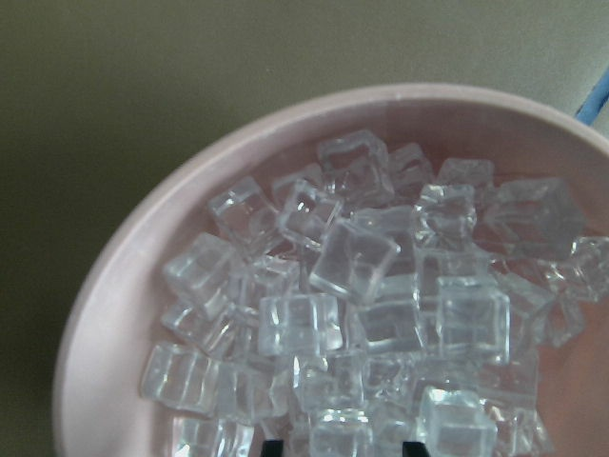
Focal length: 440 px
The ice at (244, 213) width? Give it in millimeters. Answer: 21
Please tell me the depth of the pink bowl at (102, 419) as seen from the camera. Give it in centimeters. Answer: 14.4
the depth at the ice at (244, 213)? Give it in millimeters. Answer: 170
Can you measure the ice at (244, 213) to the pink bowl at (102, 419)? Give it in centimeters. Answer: 8.5
